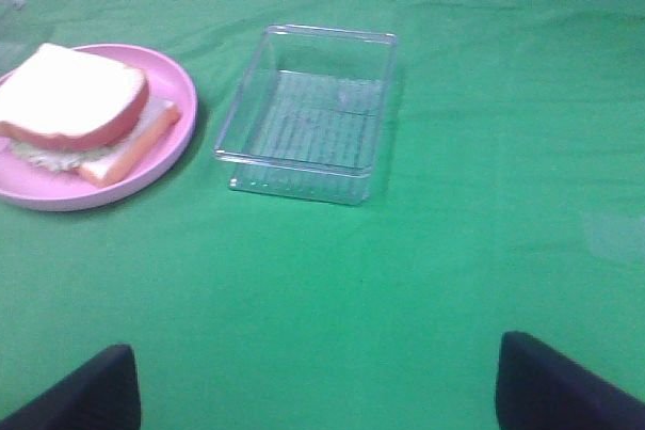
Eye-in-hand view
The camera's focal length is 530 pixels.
<question>Please give the horizontal and the vertical move that line up the jaws with the bread at x=70, y=100. No need to be exact.</question>
<answer>198mm left, then 17mm up</answer>
<question>Is the plate at x=20, y=184 to the gripper's left or to its right?</question>
<answer>left</answer>
<question>How far forward of the tool tip is the plate at x=20, y=184, along the tool axis? No need to be exact.</question>
<answer>348mm</answer>
<question>How far in front of the end effector tip, along its axis, is the bread at x=70, y=100? No need to be exact.</question>
<answer>374mm</answer>
